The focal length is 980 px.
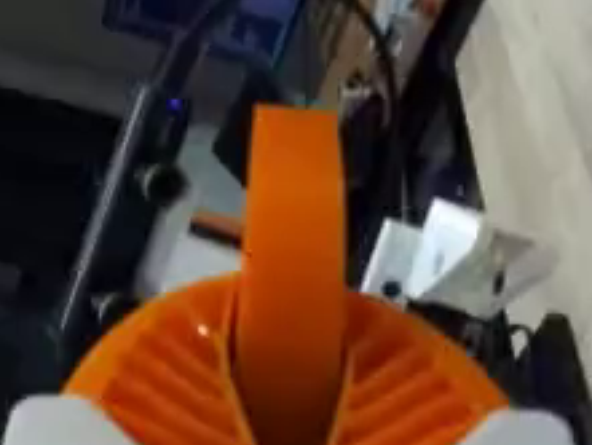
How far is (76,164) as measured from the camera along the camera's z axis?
3.727 metres

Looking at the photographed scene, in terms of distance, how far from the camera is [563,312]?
65.5cm

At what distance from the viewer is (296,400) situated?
140mm

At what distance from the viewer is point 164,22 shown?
1892mm

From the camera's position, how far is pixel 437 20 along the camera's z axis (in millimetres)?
1512

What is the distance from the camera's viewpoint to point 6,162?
3619 millimetres

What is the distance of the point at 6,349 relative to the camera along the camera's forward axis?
3146mm

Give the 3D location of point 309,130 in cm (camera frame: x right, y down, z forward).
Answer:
(0.2, -1.5, 16.2)

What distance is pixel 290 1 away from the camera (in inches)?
71.99

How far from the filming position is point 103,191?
0.450m

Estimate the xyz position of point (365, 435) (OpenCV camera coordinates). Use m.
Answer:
(0.009, 0.028, 0.128)

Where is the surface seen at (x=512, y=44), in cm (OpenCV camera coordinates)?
(19.1, -15.7, 87.6)

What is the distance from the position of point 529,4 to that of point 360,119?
87.3cm
